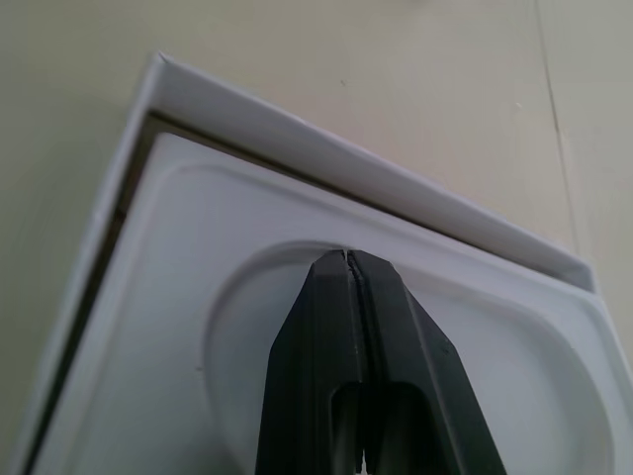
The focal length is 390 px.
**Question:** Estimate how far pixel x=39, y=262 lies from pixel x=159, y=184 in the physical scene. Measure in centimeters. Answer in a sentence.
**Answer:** They're about 2.7 centimeters apart.

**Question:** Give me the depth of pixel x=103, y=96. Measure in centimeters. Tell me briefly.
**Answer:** 9.1 centimeters from the camera.

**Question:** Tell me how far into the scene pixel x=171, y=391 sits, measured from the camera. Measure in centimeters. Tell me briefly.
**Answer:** Close to 7.1 centimeters.

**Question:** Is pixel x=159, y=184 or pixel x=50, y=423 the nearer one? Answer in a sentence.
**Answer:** Pixel x=50, y=423 is closer.

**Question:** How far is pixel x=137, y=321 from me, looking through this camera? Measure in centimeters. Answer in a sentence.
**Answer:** It's 7.2 centimeters away.

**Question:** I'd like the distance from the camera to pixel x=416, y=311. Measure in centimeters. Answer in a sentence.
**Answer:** That's 7.0 centimeters.

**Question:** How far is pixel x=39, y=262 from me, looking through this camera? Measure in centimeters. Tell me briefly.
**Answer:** 7.5 centimeters from the camera.

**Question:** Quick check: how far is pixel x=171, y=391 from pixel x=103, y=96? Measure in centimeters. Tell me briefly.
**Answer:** ~6.8 centimeters

